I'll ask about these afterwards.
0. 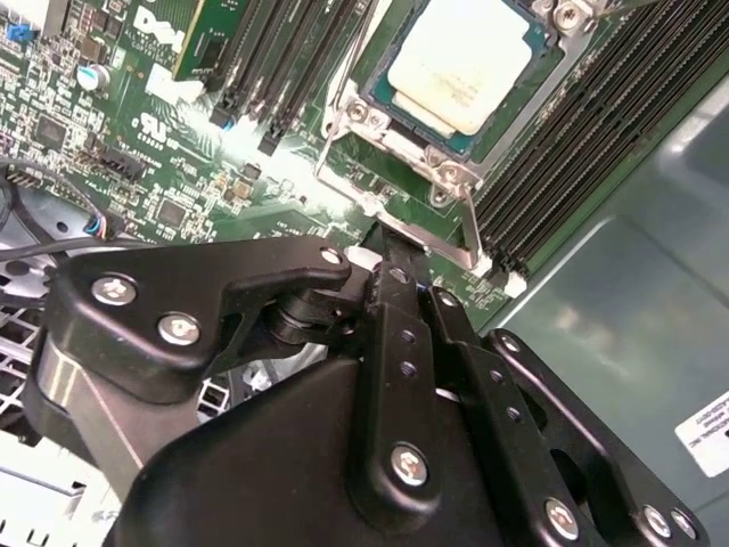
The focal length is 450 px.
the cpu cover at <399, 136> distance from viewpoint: 18.3 cm
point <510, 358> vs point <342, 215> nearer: point <510, 358>
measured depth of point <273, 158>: 19.6 cm
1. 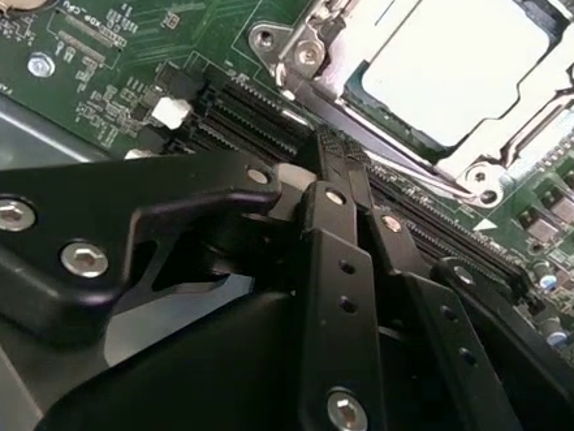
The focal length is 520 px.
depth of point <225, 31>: 15.0 cm
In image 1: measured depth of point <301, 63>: 14.8 cm
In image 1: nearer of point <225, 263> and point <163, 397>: point <163, 397>
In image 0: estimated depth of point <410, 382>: 7.9 cm
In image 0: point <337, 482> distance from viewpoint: 6.2 cm
